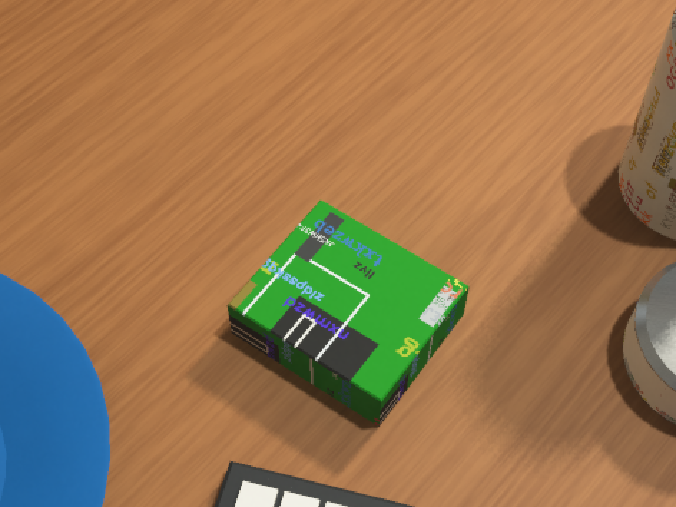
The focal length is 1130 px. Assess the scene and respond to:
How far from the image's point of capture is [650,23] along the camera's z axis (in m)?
0.674

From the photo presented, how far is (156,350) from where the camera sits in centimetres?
55.1

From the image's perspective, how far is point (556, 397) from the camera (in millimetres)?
538

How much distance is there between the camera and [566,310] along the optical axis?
0.565m

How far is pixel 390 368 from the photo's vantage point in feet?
1.687

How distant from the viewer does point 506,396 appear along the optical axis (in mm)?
538

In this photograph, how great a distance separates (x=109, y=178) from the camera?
0.608 meters

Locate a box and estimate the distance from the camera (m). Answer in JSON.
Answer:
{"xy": [348, 311], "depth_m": 0.531}
